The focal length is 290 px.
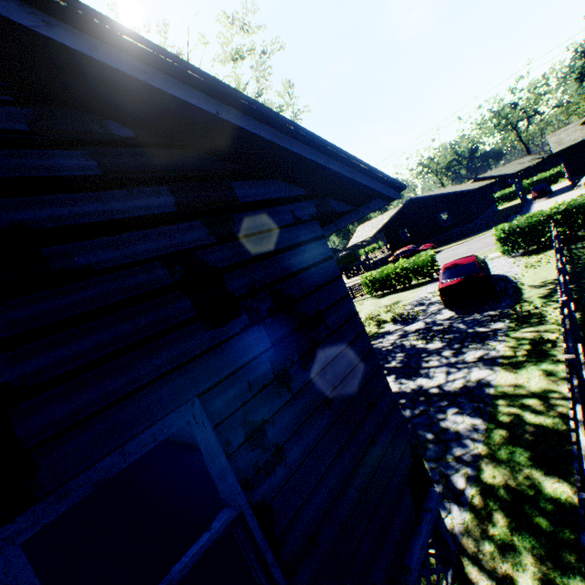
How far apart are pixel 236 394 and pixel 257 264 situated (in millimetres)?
1080

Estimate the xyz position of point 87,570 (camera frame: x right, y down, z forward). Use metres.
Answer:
(-3.36, 4.55, 4.79)

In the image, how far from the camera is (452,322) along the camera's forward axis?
35.7 ft

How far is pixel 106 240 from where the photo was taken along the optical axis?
1.78 m

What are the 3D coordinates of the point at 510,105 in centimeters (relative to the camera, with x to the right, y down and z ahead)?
(4654, -3990, 6244)

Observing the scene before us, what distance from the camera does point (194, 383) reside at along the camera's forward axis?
192cm

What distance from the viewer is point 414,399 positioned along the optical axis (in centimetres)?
720

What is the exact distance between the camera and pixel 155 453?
8.30 m

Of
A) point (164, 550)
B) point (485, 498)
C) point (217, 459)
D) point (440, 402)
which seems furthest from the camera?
point (440, 402)

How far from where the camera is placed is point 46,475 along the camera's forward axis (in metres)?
1.35

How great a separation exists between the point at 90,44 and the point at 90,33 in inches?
2.1

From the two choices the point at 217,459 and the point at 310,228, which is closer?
the point at 217,459

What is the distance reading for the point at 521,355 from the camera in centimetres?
708

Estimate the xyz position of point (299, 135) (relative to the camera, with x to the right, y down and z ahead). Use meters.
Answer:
(0.06, -1.33, 2.48)

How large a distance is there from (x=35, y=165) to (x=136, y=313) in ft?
3.22

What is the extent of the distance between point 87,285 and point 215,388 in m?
1.00

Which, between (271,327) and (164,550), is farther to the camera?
(164,550)

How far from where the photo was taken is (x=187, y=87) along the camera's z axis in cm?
186

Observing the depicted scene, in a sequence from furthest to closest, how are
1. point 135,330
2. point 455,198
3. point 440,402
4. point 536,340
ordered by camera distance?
1. point 455,198
2. point 536,340
3. point 440,402
4. point 135,330

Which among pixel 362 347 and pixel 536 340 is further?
pixel 536 340

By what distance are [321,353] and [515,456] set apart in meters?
4.20

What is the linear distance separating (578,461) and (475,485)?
1998 millimetres

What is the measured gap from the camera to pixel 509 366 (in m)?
6.87
